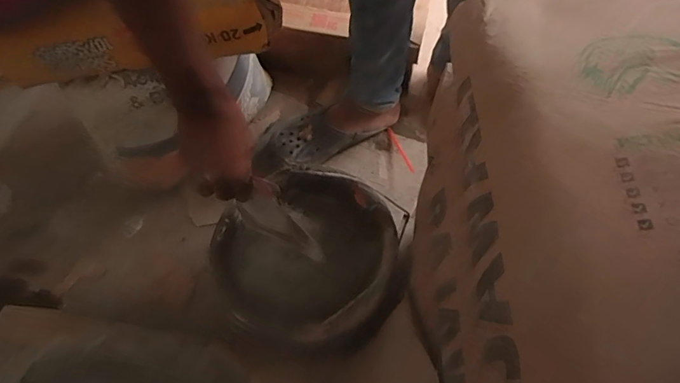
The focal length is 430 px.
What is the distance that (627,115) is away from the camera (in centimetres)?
27.4

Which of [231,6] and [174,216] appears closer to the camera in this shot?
[231,6]

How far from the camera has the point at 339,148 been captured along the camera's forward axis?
2.651 ft

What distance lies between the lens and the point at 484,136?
0.315 meters

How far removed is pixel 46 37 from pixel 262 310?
442mm

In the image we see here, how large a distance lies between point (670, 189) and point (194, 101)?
0.377m

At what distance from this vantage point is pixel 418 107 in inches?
35.00

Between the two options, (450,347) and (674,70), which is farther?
(450,347)

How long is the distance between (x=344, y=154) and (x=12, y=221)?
2.059ft

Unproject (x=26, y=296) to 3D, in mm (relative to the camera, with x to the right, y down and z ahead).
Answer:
(-530, 178, 729)

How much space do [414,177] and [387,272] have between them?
264mm

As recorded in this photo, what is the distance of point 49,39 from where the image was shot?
53.1 cm

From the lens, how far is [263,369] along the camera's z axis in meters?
0.561

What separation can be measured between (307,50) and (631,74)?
2.246ft

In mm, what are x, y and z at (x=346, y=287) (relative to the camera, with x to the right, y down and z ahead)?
(9, 139, 624)

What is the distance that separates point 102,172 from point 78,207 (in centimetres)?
7.8

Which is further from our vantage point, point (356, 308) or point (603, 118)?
point (356, 308)

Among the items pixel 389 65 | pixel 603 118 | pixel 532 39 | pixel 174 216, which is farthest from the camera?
pixel 174 216

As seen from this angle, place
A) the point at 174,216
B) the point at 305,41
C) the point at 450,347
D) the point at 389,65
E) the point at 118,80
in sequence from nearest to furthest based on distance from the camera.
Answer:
1. the point at 450,347
2. the point at 118,80
3. the point at 389,65
4. the point at 174,216
5. the point at 305,41

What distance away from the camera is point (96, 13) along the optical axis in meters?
0.513

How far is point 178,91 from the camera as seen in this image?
1.351 feet

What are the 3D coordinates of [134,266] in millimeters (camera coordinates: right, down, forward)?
(-354, 129, 744)

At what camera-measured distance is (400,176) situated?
31.71 inches
